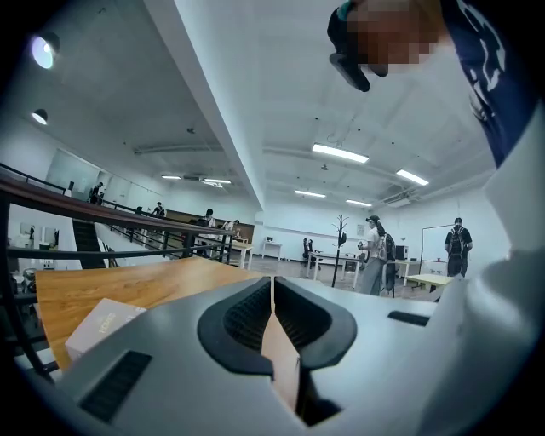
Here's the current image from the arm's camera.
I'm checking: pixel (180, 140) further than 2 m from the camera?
Yes.
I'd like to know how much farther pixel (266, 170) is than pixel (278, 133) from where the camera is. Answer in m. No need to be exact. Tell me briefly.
Roughly 1.8 m.
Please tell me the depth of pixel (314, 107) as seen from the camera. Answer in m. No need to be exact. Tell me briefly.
Close to 2.1 m.
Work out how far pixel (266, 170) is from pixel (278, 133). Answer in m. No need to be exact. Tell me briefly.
Best guess: 1.9 m.
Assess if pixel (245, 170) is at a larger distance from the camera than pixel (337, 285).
No.
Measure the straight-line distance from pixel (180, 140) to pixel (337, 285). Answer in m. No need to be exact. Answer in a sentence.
It comes to 6.4 m.
